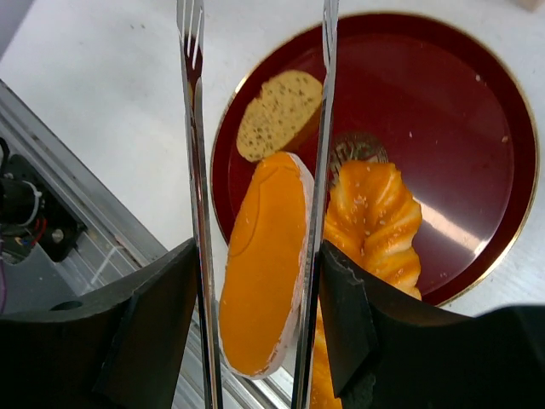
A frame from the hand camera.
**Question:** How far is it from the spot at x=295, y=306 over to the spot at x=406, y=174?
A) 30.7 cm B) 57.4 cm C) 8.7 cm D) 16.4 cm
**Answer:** D)

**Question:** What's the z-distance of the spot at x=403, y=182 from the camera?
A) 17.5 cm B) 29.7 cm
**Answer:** B)

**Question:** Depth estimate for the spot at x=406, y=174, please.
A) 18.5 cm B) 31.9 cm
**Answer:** B)

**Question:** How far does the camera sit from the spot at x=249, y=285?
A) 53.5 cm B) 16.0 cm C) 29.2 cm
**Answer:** C)

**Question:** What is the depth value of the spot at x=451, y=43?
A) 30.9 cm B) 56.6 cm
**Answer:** A)

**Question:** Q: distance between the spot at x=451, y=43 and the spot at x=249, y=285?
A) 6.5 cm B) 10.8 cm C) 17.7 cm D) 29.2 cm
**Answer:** D)

